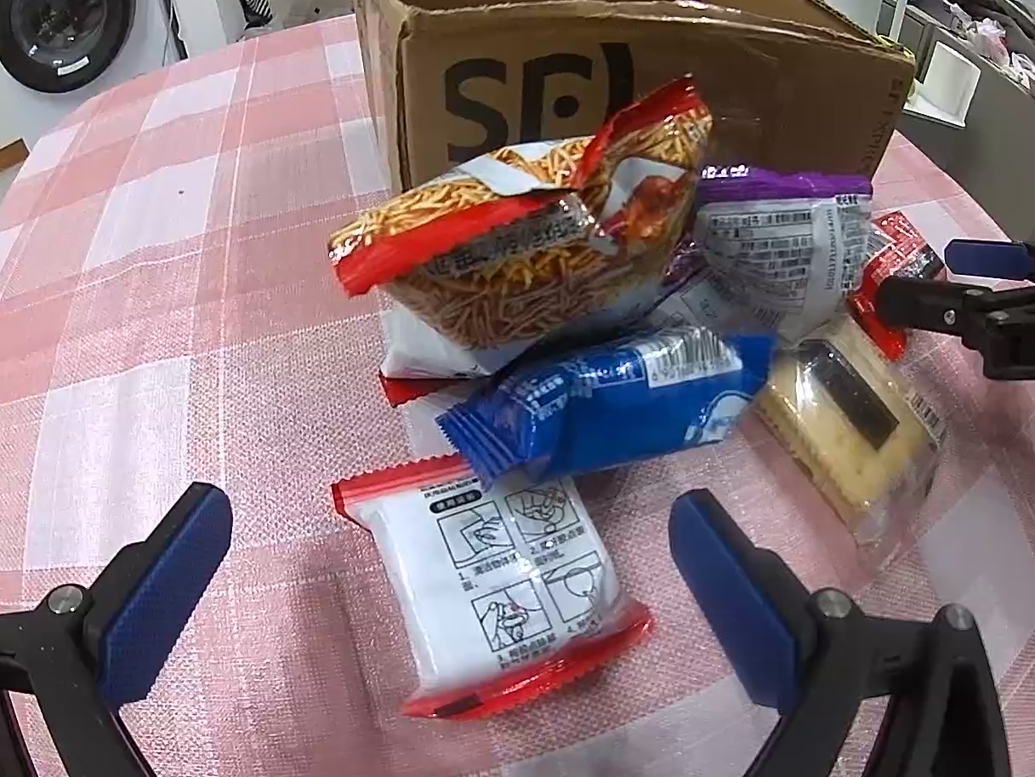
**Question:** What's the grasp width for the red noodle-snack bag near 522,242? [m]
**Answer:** about 0.043 metres

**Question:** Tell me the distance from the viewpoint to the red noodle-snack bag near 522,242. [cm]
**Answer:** about 10.1 centimetres

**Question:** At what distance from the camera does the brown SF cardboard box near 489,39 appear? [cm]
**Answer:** about 12.0 centimetres

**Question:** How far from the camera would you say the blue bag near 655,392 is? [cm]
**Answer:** about 11.9 centimetres

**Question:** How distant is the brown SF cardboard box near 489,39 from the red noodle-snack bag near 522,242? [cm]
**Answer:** about 6.0 centimetres

